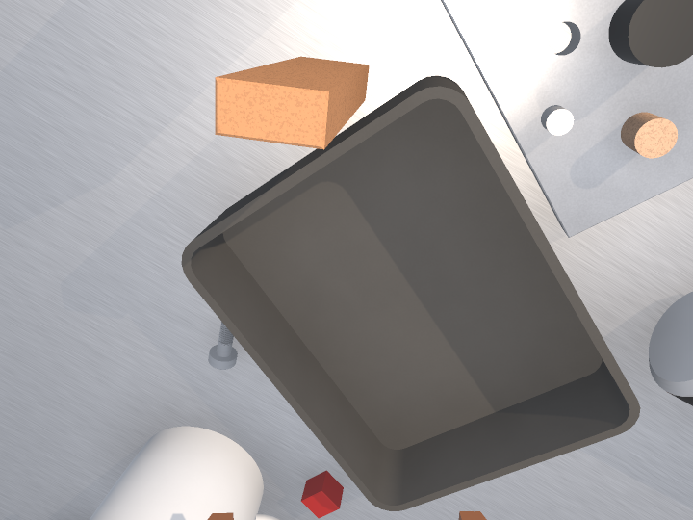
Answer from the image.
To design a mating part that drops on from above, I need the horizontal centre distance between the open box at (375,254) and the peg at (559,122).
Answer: 10 cm
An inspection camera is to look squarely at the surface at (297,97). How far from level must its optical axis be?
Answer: 90°
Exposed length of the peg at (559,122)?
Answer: 1 cm
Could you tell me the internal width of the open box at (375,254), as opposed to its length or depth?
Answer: 13 cm
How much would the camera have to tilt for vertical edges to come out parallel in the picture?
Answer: 65°
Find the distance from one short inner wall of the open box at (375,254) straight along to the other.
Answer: 16 cm
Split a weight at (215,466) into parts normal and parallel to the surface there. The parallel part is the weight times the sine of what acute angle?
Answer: 88°
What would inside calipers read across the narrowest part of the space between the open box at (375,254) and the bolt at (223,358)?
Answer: 2 cm
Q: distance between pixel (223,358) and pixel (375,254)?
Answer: 10 cm
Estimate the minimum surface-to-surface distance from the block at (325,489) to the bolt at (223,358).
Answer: 9 cm
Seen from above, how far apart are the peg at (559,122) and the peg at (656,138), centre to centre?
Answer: 3 cm
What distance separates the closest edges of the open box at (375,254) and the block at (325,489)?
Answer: 4 cm
